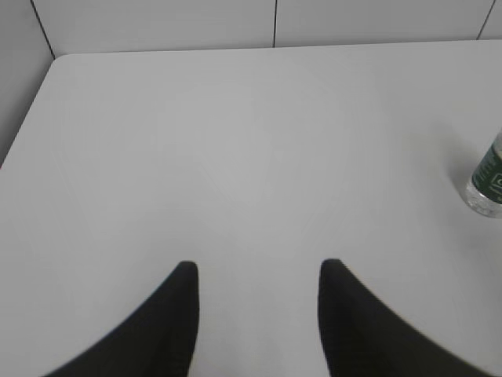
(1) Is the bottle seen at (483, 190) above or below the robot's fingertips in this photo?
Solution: above
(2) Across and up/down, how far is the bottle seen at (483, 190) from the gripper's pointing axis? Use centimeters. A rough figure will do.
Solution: 24 to the right, then 9 down
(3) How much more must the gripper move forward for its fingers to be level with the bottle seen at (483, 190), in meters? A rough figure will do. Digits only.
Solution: 0.28
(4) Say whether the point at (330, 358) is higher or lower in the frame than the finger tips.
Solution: lower
